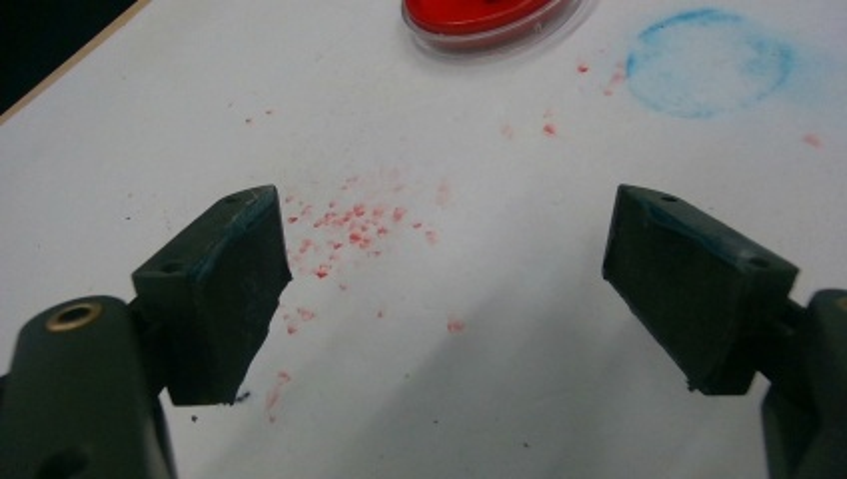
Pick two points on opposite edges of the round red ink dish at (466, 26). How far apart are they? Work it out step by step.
Real size ~ 6.6 cm
Edges: (410, 27), (572, 27)
Apparent size = 572 - 410 = 162 px
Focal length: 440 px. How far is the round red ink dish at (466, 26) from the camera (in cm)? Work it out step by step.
Depth = focal length * real size / apparent size = 440 * 6.6 / 162 = 17.9 cm
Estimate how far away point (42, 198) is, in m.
0.246
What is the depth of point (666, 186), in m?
0.124
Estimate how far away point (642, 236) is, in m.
0.090
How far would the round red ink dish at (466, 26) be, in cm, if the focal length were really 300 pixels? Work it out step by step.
Depth = focal length * real size / apparent size = 300 * 6.6 / 162 = 12.2 cm
